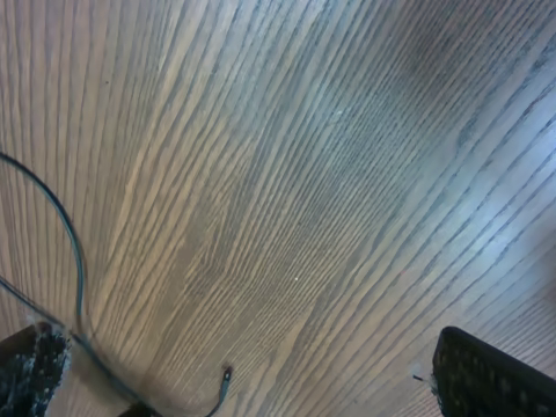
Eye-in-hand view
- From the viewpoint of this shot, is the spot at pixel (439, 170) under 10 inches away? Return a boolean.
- True
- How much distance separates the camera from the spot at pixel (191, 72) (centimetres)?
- 21.9 centimetres
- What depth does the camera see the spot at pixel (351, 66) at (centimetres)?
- 20.0 centimetres
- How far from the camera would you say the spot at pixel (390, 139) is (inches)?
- 8.4 inches
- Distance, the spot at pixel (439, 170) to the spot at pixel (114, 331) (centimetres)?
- 32.9 centimetres
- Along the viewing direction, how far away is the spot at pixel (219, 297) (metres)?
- 0.307 metres
